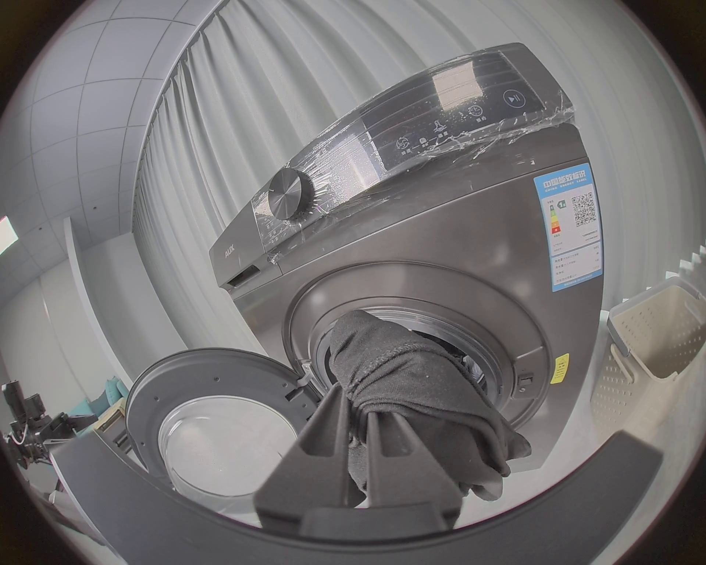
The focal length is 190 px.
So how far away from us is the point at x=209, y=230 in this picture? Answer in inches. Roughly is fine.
Depth: 44 in.
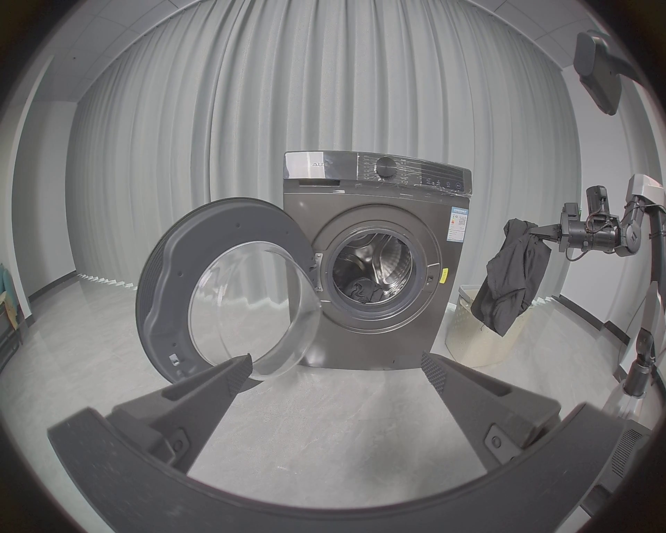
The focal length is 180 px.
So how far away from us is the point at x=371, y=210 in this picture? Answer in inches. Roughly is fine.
Depth: 21 in.
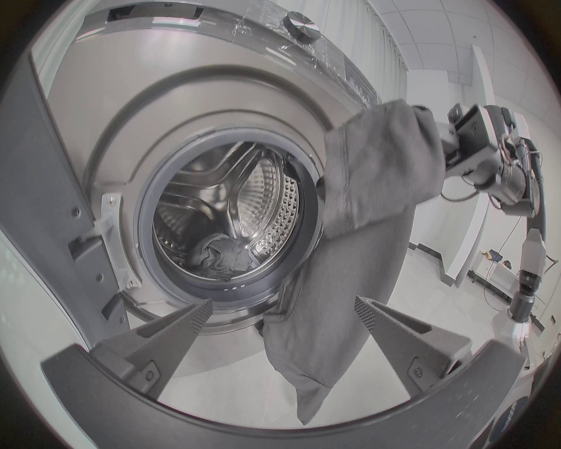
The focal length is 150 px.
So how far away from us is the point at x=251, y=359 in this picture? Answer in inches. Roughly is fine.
Depth: 16 in.
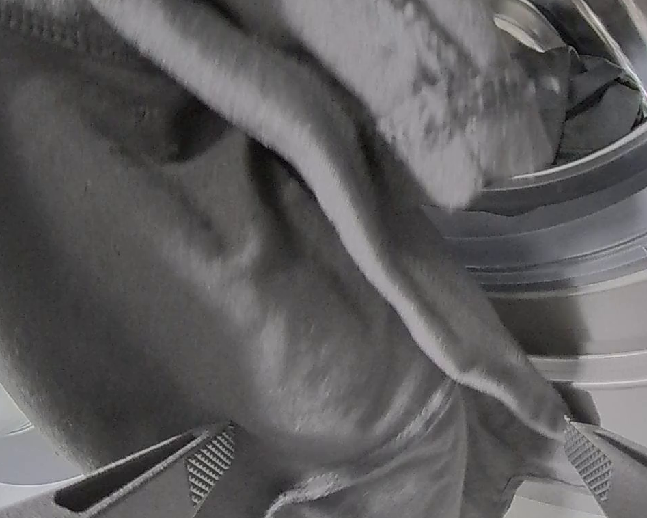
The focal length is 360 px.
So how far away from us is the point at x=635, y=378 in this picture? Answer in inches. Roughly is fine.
Depth: 5 in.
